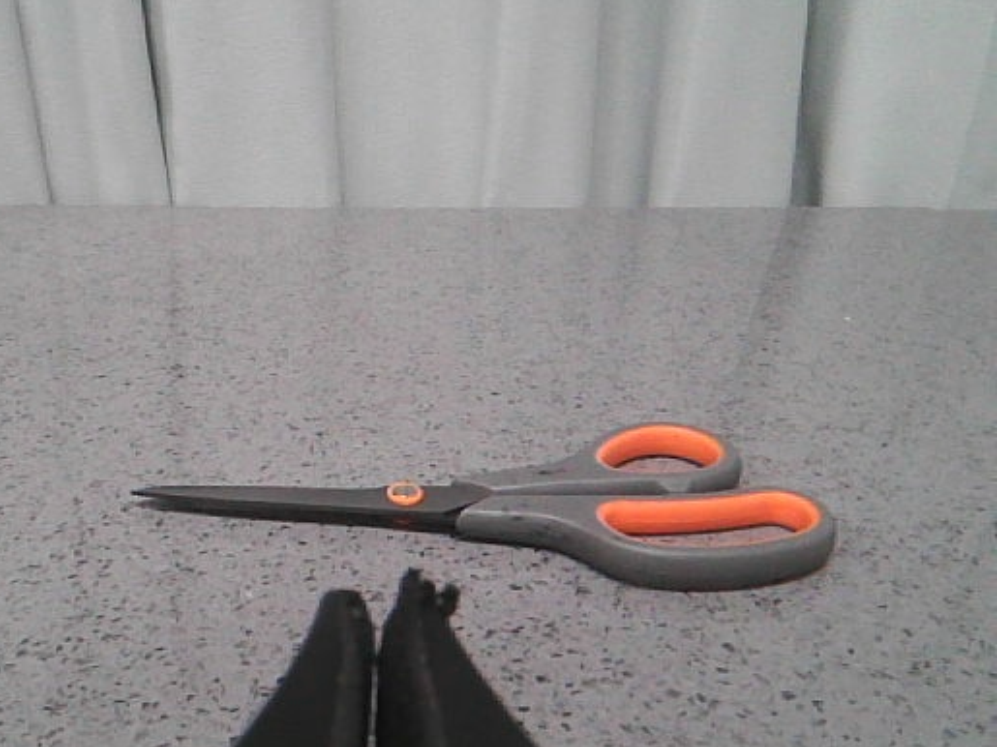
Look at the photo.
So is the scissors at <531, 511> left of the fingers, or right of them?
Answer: right
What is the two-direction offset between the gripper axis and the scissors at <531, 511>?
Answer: right by 46 millimetres, down by 58 millimetres
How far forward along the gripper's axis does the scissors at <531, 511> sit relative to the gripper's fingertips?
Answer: 146 millimetres
